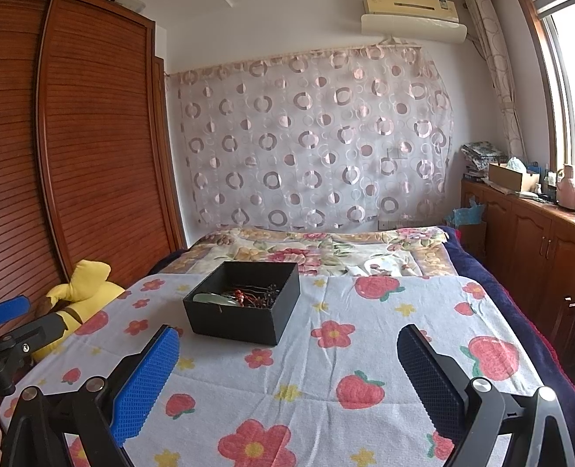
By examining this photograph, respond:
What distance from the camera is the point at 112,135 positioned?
94.2 centimetres

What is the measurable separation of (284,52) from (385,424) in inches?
91.86

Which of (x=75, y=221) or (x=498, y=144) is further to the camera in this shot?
(x=498, y=144)

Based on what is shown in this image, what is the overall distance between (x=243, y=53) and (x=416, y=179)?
176.0 cm

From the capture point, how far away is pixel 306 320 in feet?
1.156

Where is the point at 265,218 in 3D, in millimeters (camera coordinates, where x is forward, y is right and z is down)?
(2282, -183, -125)

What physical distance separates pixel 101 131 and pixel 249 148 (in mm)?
1354

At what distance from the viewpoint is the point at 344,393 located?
0.742ft

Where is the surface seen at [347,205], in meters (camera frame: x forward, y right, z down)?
(2.136, 0.484, -0.227)

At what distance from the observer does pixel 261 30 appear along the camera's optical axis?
1792mm

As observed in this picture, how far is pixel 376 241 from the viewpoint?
1.330 meters

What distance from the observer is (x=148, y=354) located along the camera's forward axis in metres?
0.080

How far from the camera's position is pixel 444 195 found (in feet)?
6.337

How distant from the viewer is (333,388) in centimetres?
23.5

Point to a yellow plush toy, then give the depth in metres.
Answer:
(84,286), 0.605 metres

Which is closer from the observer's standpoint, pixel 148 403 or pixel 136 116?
pixel 148 403

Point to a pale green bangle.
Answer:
(211, 298)

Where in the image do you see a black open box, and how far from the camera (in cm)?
(242, 315), 30.4 cm

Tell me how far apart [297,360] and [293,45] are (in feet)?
7.422

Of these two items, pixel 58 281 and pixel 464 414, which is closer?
pixel 464 414

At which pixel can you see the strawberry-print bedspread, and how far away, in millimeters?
(333, 387), 236 millimeters
